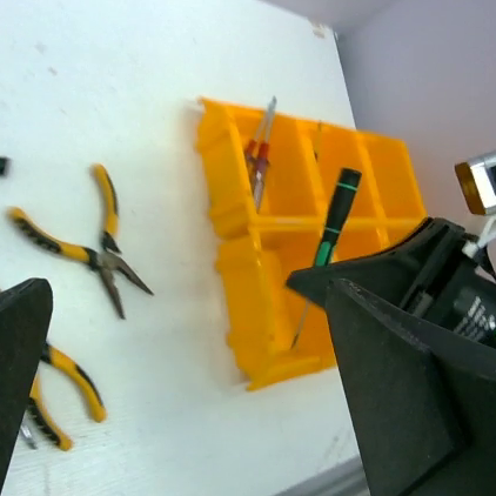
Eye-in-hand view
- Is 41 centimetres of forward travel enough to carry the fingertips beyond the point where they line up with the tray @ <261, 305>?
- Yes
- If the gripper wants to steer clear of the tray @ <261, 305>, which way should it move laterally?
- Left
